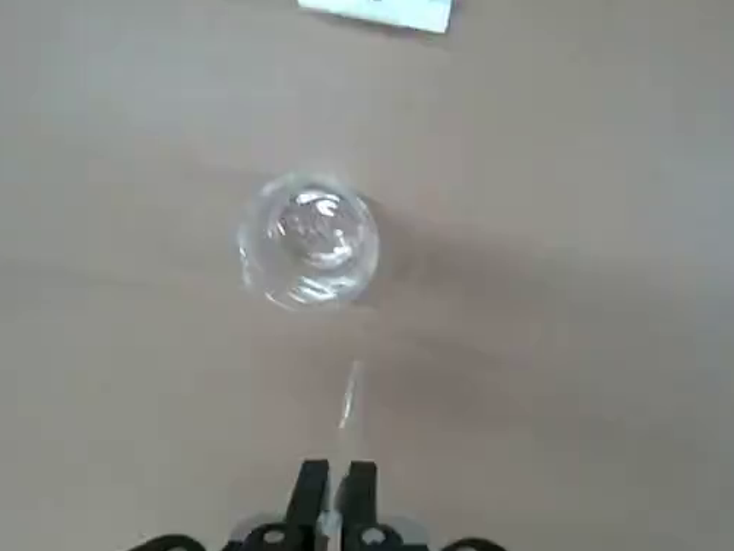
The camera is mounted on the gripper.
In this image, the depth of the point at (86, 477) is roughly 45 centimetres.
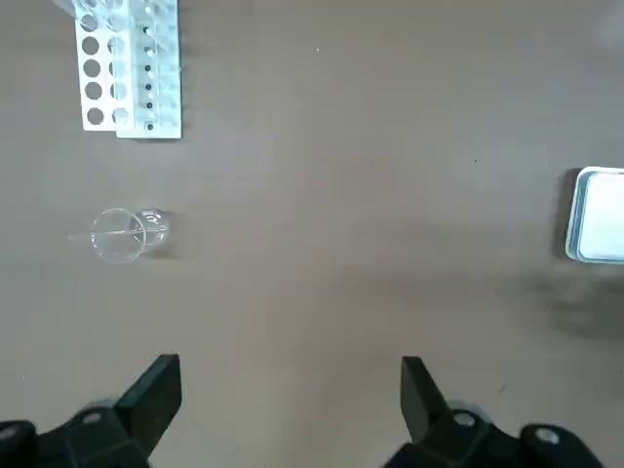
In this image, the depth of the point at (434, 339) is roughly 64 centimetres.
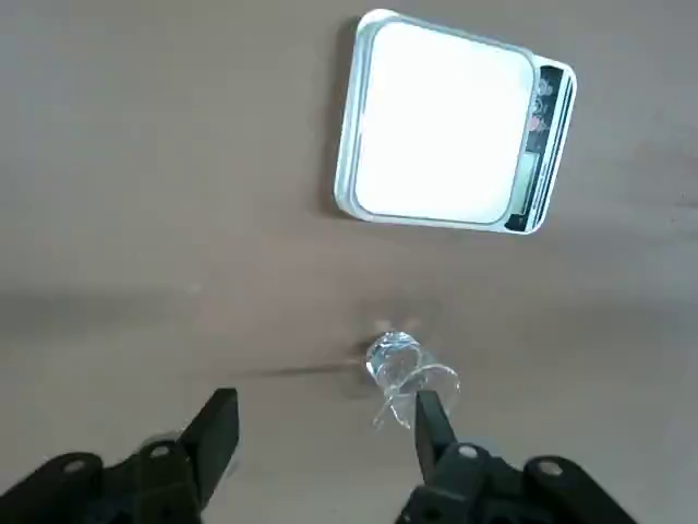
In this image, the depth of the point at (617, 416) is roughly 53 centimetres.
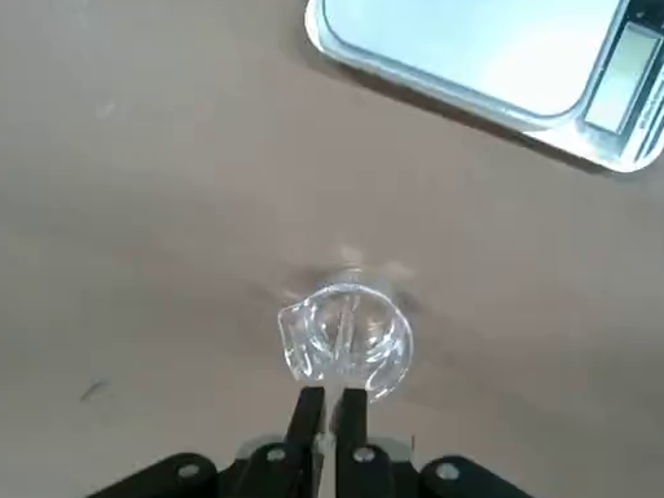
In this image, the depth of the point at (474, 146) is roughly 29 centimetres.
